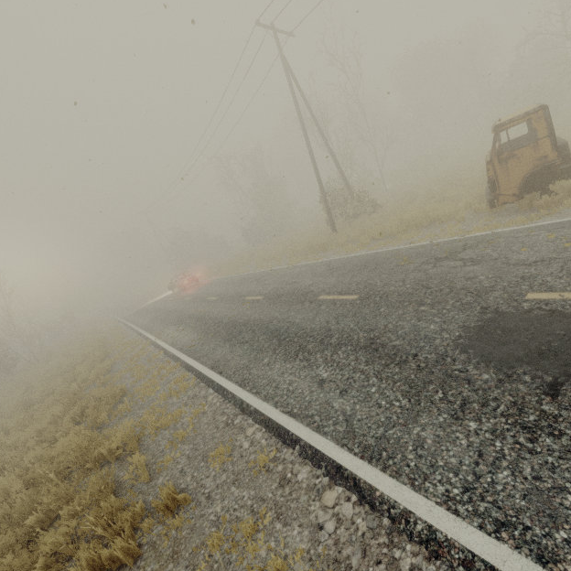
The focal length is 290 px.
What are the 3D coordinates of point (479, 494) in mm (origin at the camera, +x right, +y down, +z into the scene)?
(1711, 1843, 2561)

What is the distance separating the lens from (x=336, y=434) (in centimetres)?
389

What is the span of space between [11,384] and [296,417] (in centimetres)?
2657

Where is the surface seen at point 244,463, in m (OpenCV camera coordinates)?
(-0.61, 2.68, 4.39)

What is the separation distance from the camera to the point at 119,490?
512 centimetres

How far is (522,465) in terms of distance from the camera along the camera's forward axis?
2.59 metres

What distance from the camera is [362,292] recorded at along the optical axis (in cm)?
759

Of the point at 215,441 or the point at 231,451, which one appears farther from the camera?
the point at 215,441

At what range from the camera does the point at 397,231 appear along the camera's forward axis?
39.9 feet

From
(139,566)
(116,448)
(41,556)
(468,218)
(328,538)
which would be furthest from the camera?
(468,218)

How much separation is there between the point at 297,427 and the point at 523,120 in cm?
952

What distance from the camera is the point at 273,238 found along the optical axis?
34762 mm

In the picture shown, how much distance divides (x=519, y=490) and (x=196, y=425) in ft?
17.2

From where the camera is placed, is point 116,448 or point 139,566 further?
point 116,448

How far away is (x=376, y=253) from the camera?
10531 millimetres

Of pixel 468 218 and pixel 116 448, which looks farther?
pixel 468 218

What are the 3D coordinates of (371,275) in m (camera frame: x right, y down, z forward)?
(2.49, -0.27, 8.43)

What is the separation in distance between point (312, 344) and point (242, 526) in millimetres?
3433

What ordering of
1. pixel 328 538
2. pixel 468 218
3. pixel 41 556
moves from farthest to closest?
pixel 468 218, pixel 41 556, pixel 328 538

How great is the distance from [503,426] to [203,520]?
3.76 metres

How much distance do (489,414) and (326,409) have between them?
2068 mm

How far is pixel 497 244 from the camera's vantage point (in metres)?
6.78
